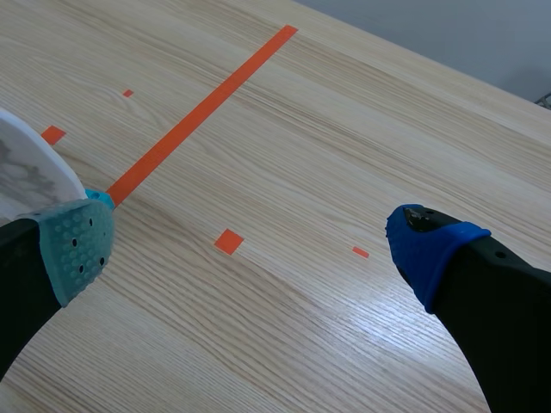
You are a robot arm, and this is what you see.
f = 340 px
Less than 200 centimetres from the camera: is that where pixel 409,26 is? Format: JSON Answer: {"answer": true}
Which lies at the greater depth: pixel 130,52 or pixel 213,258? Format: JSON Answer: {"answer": "pixel 130,52"}
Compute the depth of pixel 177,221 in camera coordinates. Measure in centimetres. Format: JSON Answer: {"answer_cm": 31.1}
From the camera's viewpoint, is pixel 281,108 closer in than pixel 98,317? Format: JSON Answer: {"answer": false}
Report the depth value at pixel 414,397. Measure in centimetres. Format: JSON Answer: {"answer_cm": 26.1}
